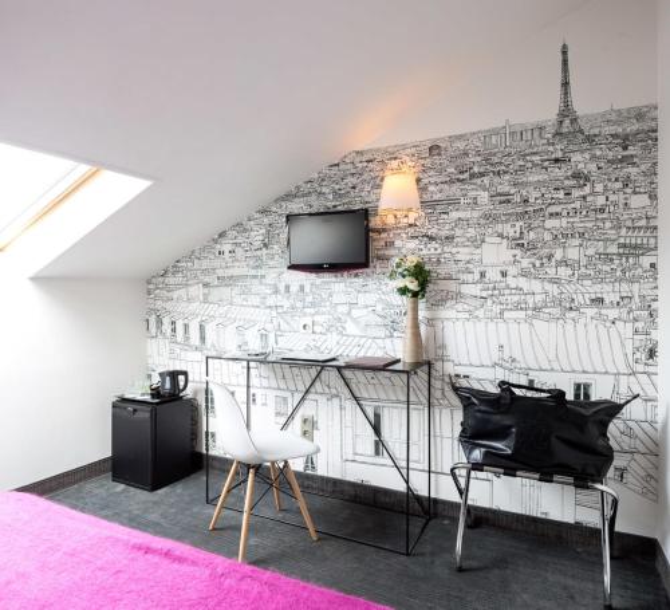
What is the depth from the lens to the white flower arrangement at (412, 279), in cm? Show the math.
Edge pixels: (409, 255), (409, 298)
Physical size across the line of sight ≈ 23.0 cm
Size in the image = 298 - 255 = 43 px
Focal length ≈ 490 px
Distance from the camera = focal length · physical size / size in the image = 490 · 23.0 / 43 = 262.1 cm
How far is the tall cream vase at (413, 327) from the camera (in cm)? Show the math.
Edge pixels: (412, 297), (412, 365)
Physical size across the line of sight ≈ 36.7 cm
Size in the image = 365 - 297 = 68 px
Distance from the camera = focal length · physical size / size in the image = 490 · 36.7 / 68 = 264.5 cm
